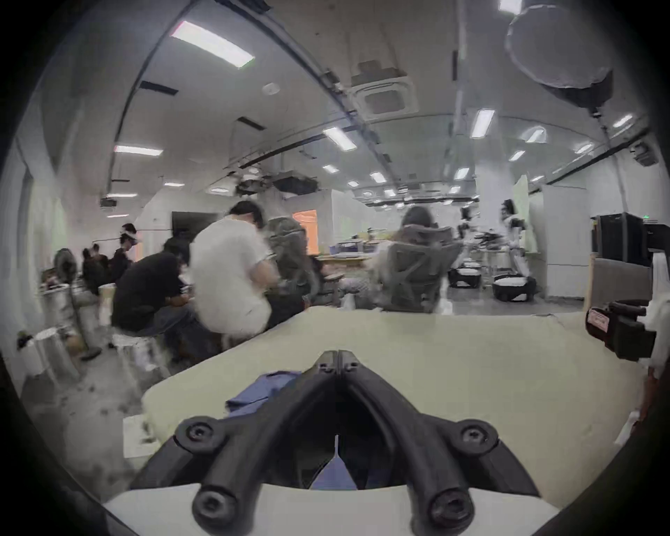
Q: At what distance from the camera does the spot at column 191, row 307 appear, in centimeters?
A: It's about 113.5 centimeters away.
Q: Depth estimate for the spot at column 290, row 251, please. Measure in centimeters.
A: Looks like 149.9 centimeters.
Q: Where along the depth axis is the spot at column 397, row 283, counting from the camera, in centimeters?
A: Somewhere near 128.7 centimeters.
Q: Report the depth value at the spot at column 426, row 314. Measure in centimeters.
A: It's about 106.6 centimeters away.
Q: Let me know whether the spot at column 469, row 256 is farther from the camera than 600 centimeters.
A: No
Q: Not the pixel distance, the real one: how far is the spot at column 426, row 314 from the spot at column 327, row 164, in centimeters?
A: 815.8 centimeters or so.
